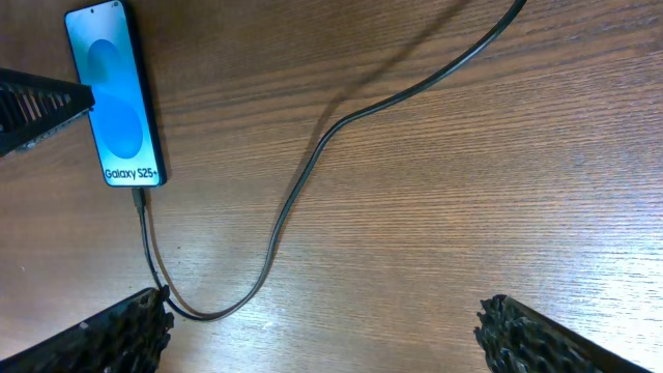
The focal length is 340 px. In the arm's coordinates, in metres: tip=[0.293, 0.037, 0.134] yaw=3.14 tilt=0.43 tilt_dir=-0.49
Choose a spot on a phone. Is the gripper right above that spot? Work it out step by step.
Phone: pixel (99, 24)
Spot straight below the gripper: (410, 192)
Error right in the image ≈ -0.269 m
Error up in the image ≈ 0.125 m
Image right, in the arm's axes = (cos(yaw), sin(yaw)) = (cos(3.14), sin(3.14)) = (-1.000, 0.002)
Image up, in the arm's axes = (-sin(yaw), cos(yaw)) = (-0.002, -1.000)
Move = error right · image right + error up · image up = -0.269 · (-1.000, 0.002) + 0.125 · (-0.002, -1.000) = (0.269, -0.126) m
Goal = tip + move = (0.293, 0.037) + (0.269, -0.126) = (0.562, -0.089) m
Distance to move = √(0.269² + (-0.126)²) = 0.297 m
Lined up (within 0.02 m)? 0.297 ≥ 0.02, so no
